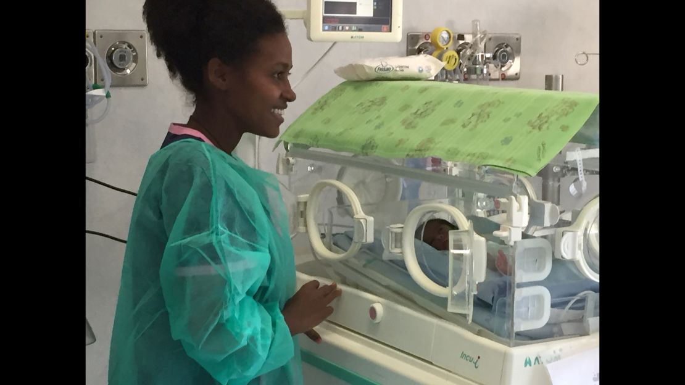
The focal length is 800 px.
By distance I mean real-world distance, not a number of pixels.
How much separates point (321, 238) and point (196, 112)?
0.40 m

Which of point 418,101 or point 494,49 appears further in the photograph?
point 494,49

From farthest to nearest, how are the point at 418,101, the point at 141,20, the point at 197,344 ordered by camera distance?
the point at 141,20 → the point at 418,101 → the point at 197,344

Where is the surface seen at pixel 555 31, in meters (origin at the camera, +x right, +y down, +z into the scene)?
(0.70, -0.53, 2.64)

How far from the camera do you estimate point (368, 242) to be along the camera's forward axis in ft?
5.01

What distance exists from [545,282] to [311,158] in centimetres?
57

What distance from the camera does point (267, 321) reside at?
1.31m

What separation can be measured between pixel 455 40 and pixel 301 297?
1.22 metres

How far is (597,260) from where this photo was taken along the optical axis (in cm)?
132

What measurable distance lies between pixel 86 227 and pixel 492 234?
110 centimetres

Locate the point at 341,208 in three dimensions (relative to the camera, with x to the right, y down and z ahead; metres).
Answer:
(0.00, 0.03, 1.62)

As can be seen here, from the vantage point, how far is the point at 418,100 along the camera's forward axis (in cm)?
153

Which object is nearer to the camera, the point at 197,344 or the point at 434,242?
the point at 197,344

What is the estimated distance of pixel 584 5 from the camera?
8.80 ft

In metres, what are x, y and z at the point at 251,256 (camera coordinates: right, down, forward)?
(-0.14, 0.10, 1.26)

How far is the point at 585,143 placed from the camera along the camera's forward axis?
1288 mm

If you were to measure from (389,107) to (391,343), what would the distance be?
1.50ft

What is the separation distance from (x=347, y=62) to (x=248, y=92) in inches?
35.6

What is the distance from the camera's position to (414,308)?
1.43 metres

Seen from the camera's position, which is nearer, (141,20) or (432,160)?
(432,160)

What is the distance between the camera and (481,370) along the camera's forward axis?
4.14ft

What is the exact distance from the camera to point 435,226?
5.38ft

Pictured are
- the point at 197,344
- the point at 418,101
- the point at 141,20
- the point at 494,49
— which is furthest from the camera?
the point at 494,49
